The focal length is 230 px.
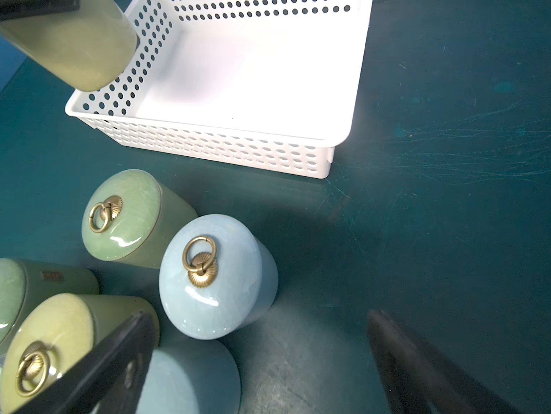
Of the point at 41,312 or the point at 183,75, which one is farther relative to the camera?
the point at 183,75

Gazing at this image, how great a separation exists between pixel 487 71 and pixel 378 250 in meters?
0.239

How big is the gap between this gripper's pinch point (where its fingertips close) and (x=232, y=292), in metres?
0.068

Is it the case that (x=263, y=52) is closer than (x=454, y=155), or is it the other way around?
(x=454, y=155)

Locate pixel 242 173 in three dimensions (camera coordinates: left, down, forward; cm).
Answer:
(4.3, -4.0, 29.0)

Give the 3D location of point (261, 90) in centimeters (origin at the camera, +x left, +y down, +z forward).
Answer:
(2.1, -15.7, 32.8)

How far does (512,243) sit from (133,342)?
301mm

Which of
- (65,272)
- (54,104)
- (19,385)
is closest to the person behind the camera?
(19,385)

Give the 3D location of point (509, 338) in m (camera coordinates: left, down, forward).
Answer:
(-0.186, 0.098, 0.206)

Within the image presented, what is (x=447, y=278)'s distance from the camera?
0.225m

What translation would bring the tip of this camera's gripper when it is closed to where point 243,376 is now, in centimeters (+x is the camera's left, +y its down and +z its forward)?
(2.3, 10.0, 12.3)

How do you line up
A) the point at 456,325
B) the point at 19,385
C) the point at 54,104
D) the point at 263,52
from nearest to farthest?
the point at 19,385
the point at 456,325
the point at 263,52
the point at 54,104

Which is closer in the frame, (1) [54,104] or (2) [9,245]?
(2) [9,245]

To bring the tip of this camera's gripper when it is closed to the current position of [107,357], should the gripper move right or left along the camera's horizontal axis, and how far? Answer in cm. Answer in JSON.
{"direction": "left", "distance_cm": 4.3}

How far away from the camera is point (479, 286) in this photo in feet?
0.722

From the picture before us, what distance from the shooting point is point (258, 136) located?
21.7cm

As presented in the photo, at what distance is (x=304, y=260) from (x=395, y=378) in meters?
0.159

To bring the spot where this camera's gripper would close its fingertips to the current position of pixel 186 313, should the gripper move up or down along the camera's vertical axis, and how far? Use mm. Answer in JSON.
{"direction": "down", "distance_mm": 20}

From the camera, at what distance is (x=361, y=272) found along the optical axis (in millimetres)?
236

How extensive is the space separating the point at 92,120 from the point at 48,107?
0.812 ft

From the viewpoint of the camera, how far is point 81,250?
0.943 ft

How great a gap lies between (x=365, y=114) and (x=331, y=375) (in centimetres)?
26.2

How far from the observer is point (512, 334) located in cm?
20.7

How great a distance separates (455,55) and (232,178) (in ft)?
1.017

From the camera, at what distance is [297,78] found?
326 millimetres

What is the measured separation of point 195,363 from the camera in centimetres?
16.8

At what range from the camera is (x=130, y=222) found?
7.56 inches
